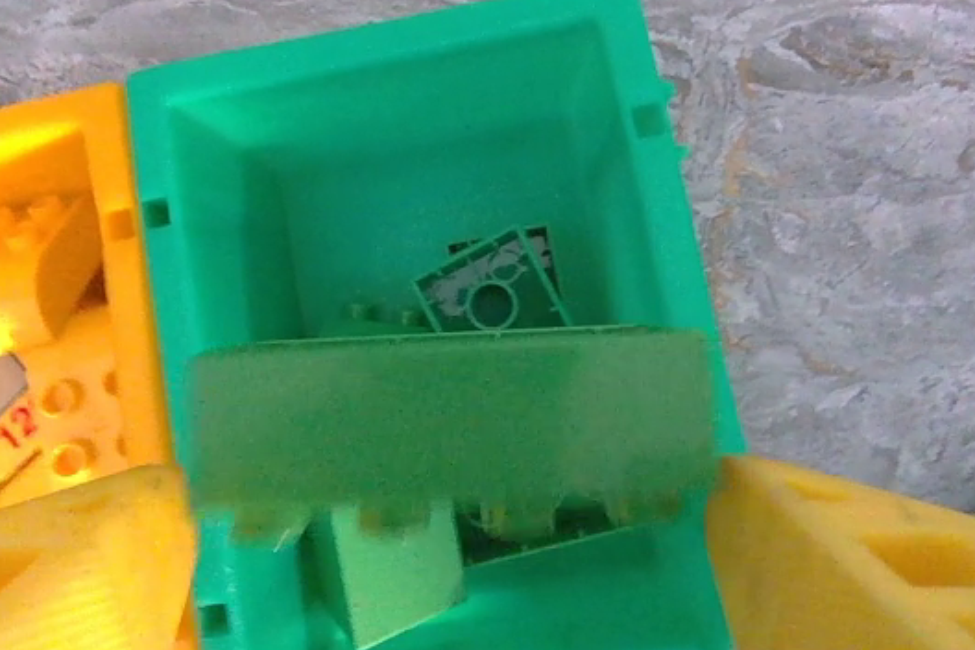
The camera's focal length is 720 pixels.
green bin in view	yes
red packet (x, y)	not in frame
